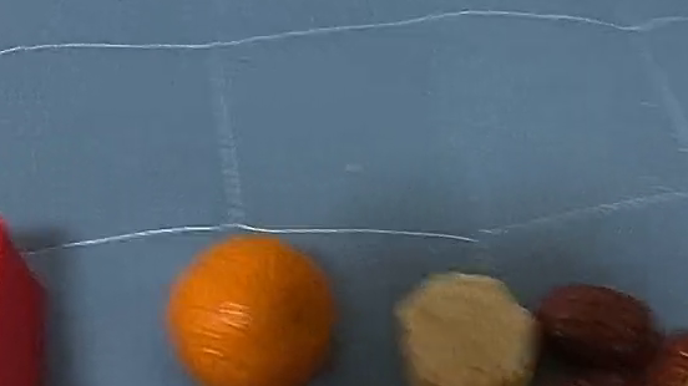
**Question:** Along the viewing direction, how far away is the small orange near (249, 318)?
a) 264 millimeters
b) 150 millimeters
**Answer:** b

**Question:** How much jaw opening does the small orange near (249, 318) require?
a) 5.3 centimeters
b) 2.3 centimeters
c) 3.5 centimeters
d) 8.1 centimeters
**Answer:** c

